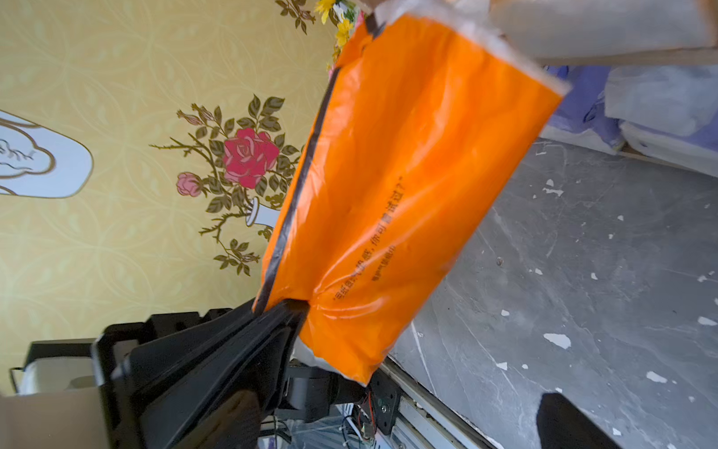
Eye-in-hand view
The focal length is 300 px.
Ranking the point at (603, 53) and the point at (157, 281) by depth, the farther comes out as the point at (157, 281).
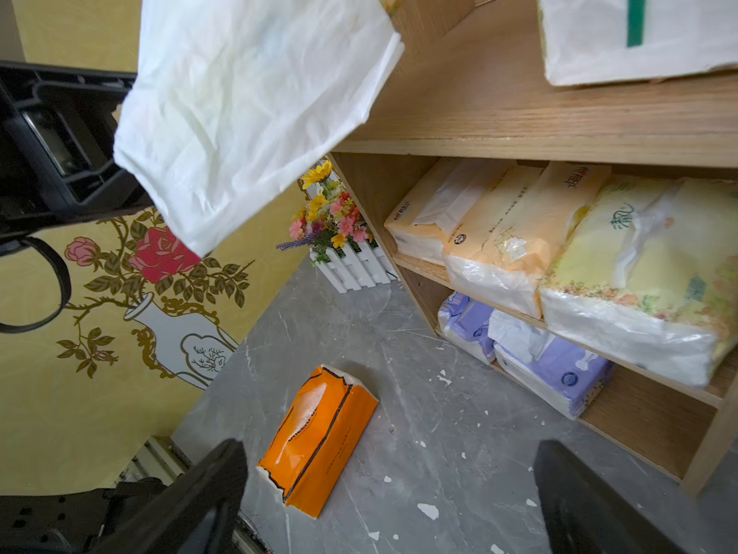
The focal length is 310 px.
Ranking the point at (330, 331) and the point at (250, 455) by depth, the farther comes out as the point at (330, 331).
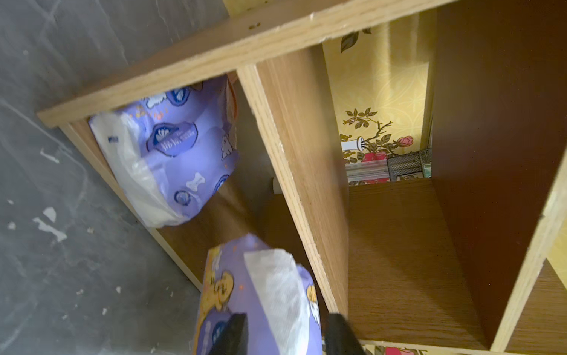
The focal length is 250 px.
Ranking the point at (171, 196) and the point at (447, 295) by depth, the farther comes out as the point at (447, 295).
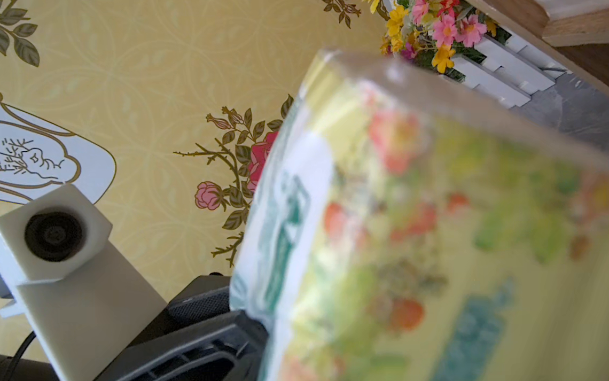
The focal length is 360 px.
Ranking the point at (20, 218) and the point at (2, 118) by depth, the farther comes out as the point at (2, 118).
